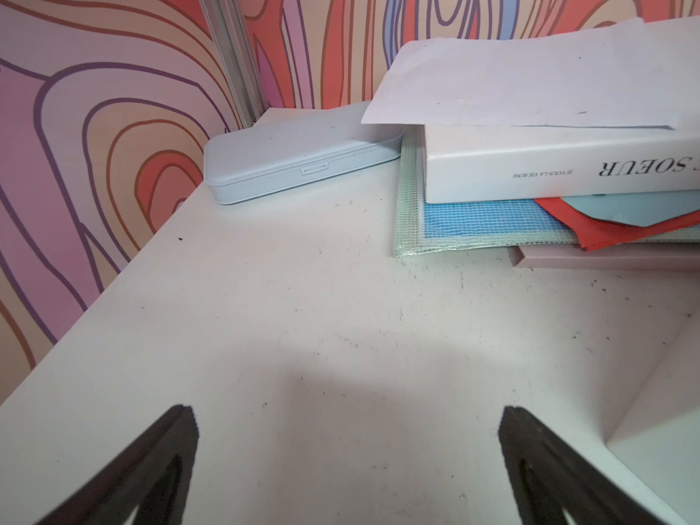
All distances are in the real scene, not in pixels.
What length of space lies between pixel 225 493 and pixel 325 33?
1.460 ft

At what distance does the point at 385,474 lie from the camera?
0.145m

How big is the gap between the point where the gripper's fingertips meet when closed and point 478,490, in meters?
0.087

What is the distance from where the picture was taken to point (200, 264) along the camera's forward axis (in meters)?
0.247

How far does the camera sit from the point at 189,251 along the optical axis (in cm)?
25.7

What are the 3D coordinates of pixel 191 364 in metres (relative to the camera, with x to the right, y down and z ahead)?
(-0.101, 0.061, 0.192)

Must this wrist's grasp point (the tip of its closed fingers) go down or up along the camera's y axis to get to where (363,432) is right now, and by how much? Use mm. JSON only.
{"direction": "down", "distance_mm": 36}

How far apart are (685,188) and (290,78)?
0.440 meters

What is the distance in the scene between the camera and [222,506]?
14.5 centimetres

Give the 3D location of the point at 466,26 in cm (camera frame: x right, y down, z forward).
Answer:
(13.8, -26.1, 33.7)

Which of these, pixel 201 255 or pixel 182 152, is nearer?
pixel 201 255

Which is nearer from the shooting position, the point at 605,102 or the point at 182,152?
the point at 605,102

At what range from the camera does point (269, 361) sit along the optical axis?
187mm

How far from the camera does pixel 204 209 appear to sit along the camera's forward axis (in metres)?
0.290

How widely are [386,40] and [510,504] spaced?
0.433 metres

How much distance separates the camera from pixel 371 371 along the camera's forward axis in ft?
0.577

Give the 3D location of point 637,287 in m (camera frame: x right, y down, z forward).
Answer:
(0.193, 0.016, 0.190)

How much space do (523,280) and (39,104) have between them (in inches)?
14.54

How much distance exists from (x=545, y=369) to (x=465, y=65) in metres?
0.249

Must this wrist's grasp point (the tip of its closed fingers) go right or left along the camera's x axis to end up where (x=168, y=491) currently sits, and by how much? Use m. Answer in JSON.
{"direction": "left", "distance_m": 0.053}

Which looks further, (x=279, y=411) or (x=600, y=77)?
(x=600, y=77)

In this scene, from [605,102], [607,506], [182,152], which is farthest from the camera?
[182,152]

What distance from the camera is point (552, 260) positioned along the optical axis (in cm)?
20.0

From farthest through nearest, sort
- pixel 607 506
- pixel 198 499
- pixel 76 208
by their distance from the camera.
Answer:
pixel 76 208 → pixel 198 499 → pixel 607 506

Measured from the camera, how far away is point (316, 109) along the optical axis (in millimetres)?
442

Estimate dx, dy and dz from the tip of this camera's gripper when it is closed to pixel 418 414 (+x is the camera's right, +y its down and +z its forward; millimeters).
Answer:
(34, 28, 63)

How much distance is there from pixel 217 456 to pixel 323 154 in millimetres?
232
